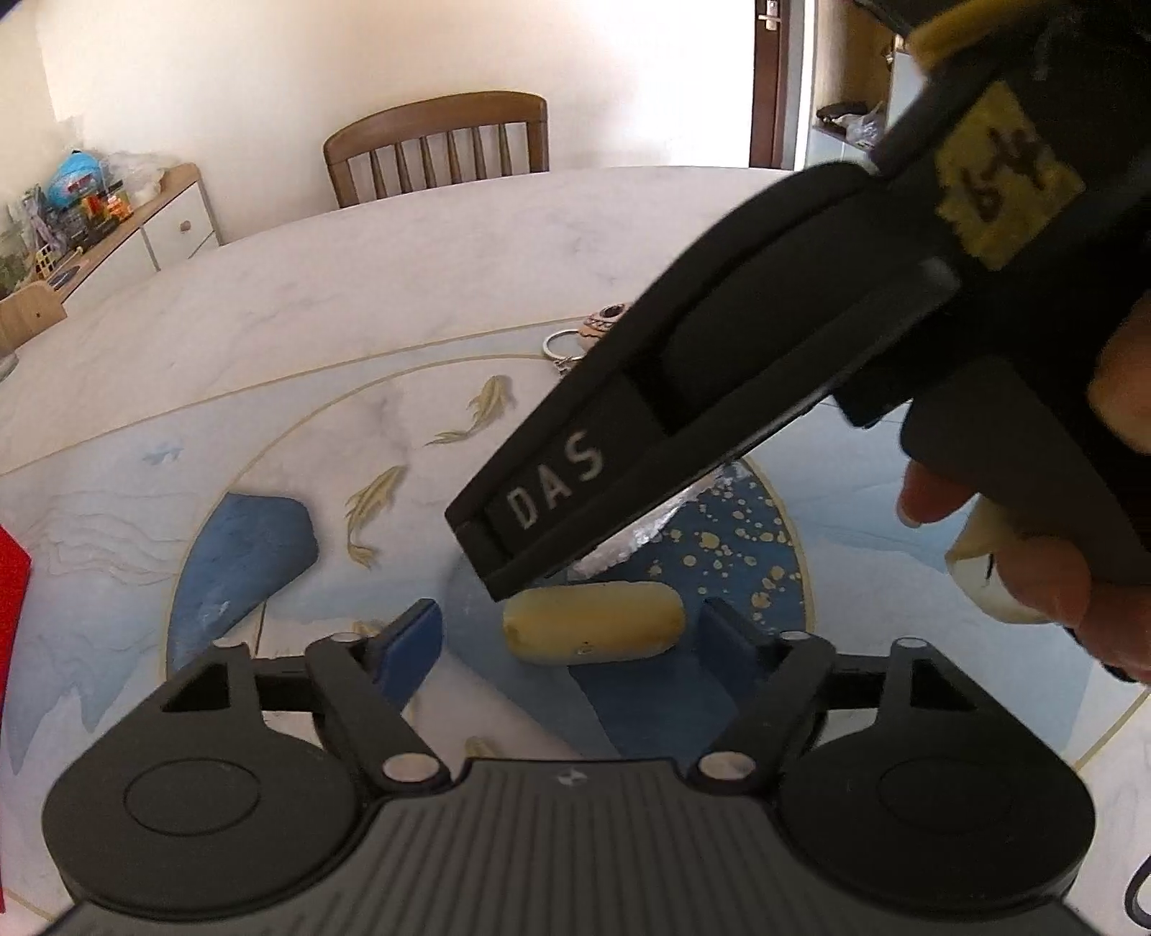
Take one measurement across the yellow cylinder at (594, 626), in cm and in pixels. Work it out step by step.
Physical span ≈ 2.3 cm
Edge pixels: (592, 583), (597, 663)
Span in the image = √((597 - 592)² + (663 - 583)²) = 80 px
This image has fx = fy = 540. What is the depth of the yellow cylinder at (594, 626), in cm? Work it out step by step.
Distance = focal length · physical span / span in the image = 540 · 2.3 / 80 = 15.5 cm
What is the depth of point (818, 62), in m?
1.97
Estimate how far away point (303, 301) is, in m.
0.34
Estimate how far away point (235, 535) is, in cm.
19.8
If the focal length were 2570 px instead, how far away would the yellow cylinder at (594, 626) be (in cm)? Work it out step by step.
Distance = focal length · physical span / span in the image = 2570 · 2.3 / 80 = 73.9 cm
